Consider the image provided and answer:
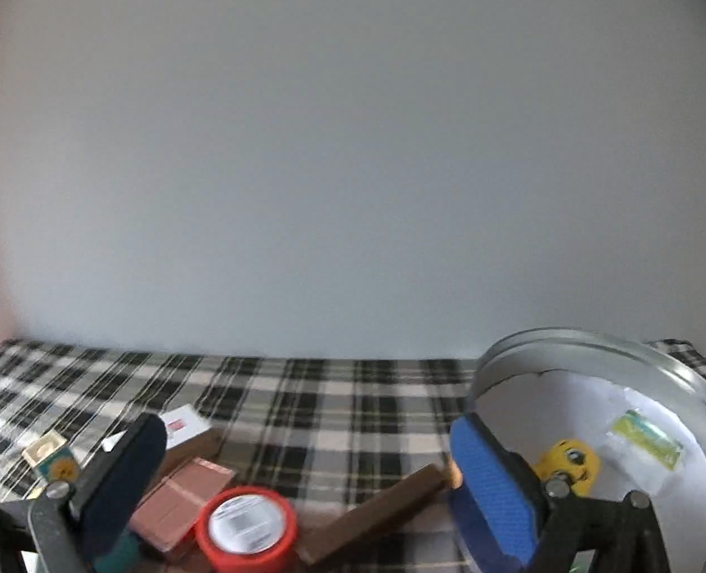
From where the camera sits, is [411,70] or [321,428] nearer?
[321,428]

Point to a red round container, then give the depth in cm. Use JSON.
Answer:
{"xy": [247, 532], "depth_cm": 13.6}

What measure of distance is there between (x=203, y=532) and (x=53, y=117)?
0.49 m

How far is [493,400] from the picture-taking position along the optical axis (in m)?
0.26

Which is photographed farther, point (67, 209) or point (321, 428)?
point (67, 209)

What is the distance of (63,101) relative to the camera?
268mm

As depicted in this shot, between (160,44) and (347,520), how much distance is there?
17.84 inches

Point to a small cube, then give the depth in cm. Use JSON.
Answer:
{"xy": [51, 456], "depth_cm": 13.2}

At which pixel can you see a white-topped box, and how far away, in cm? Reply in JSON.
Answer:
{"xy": [184, 423], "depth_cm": 21.2}

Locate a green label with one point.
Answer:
(647, 442)

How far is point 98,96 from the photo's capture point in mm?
273

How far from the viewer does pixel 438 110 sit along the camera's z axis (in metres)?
0.29

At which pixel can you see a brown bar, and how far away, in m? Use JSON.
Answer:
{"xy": [375, 512], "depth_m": 0.154}

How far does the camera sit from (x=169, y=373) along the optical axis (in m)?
0.32

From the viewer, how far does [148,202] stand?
314 mm

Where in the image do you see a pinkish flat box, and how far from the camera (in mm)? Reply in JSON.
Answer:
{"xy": [183, 502], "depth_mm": 153}

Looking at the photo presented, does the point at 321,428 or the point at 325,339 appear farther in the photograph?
the point at 325,339

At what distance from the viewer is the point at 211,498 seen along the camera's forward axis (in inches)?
6.25

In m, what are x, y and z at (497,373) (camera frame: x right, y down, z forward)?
(0.129, 0.073, 0.278)

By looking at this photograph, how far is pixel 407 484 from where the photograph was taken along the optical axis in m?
0.17

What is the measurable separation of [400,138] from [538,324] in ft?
0.82

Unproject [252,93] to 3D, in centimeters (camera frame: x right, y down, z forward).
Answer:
(-9.0, -19.1, 28.5)

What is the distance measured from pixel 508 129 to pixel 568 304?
0.21m
